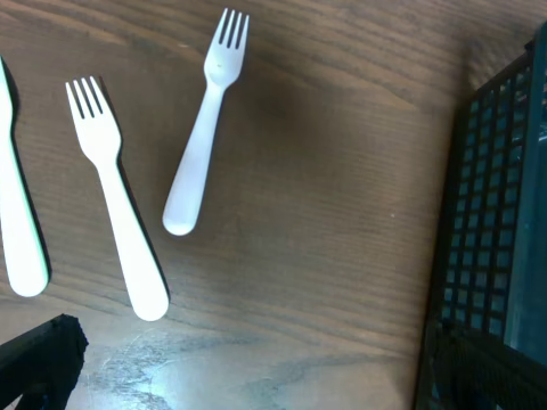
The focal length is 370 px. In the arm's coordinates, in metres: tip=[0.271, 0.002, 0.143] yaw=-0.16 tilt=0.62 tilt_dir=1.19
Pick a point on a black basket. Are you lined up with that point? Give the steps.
Black basket: at (521, 286)
Going straight down, the gripper lands at: (215, 288)
Error right in the image ≈ 0.149 m
Error up in the image ≈ 0.007 m
Image right, in the arm's axes = (cos(yaw), sin(yaw)) = (cos(-0.16), sin(-0.16)) = (0.987, -0.159)
Image up, in the arm's axes = (-sin(yaw), cos(yaw)) = (0.159, 0.987)
Move = error right × image right + error up × image up = 0.149 × (0.987, -0.159) + 0.007 × (0.159, 0.987) = (0.148, -0.017) m
Target = tip + move = (0.271, 0.002) + (0.148, -0.017) = (0.419, -0.015) m
Length of the move = √(0.148² + (-0.017)²) = 0.149 m
Lined up (within 0.02 m)? 0.149 ≥ 0.02, so no
